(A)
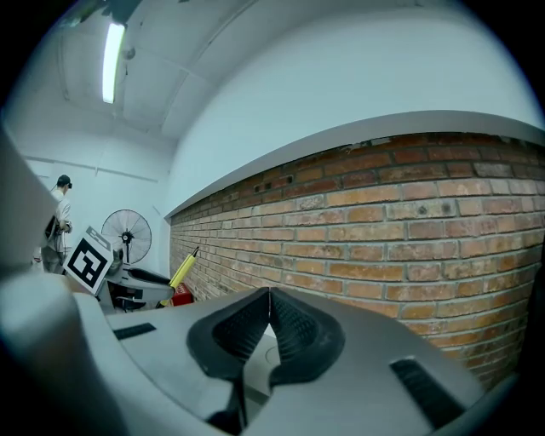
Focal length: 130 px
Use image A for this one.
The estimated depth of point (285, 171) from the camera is 543 mm.
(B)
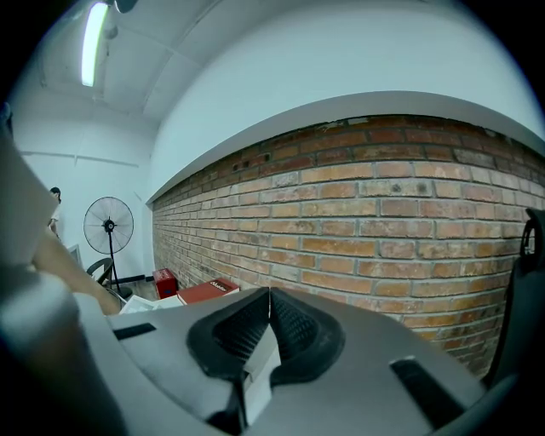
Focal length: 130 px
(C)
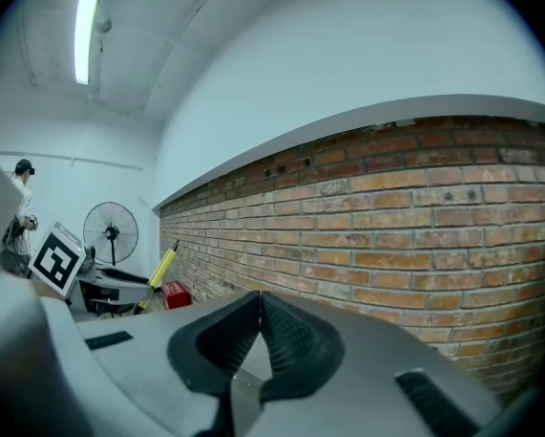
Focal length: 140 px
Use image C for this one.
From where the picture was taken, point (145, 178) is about 1797 mm away.
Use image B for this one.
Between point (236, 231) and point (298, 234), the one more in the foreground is point (298, 234).
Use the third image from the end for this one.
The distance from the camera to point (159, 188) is 1863 mm.
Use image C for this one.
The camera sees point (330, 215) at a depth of 466 mm.
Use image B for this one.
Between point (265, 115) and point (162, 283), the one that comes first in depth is point (265, 115).
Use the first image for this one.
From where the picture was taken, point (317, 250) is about 421 mm away.
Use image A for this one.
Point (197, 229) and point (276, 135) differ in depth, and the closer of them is point (276, 135).
